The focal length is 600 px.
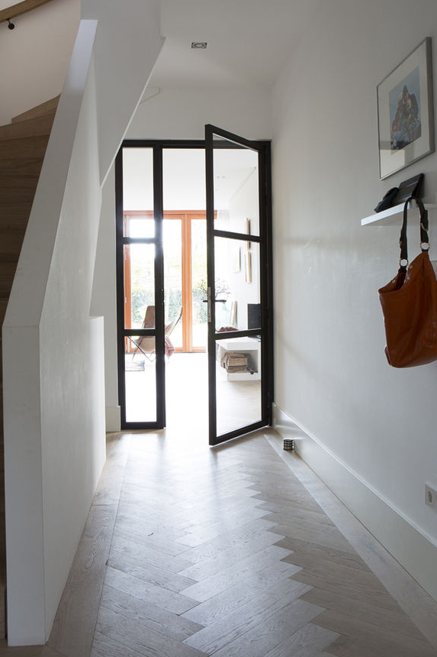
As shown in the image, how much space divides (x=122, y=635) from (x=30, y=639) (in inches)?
11.4

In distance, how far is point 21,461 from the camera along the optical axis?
72.5 inches

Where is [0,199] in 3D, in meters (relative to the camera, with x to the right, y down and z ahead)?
(-1.20, -0.71, 3.24)

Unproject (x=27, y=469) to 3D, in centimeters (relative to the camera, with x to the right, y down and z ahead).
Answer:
(-59, 43, 184)

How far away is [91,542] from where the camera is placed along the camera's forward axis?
2.71 m

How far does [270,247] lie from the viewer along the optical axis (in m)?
5.08

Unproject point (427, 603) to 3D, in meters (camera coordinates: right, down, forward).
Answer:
(0.73, 0.96, 2.17)

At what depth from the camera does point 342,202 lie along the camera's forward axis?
10.4ft

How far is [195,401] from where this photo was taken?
6291 millimetres

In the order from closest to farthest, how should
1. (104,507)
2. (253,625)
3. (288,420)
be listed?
(253,625), (104,507), (288,420)

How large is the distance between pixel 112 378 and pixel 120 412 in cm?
30

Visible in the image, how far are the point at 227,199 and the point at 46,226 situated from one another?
2.79 meters

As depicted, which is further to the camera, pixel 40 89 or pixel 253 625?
pixel 40 89

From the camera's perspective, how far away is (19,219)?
310 cm

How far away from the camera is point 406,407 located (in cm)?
243

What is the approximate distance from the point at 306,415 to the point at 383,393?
144 cm

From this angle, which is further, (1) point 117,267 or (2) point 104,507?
(1) point 117,267

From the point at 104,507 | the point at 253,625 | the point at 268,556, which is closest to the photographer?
the point at 253,625

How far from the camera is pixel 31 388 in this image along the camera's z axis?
183 cm

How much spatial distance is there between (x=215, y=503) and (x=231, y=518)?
8.8 inches

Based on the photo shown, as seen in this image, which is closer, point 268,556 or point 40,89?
point 268,556

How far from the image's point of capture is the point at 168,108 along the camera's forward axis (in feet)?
16.2

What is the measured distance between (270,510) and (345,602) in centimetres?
94
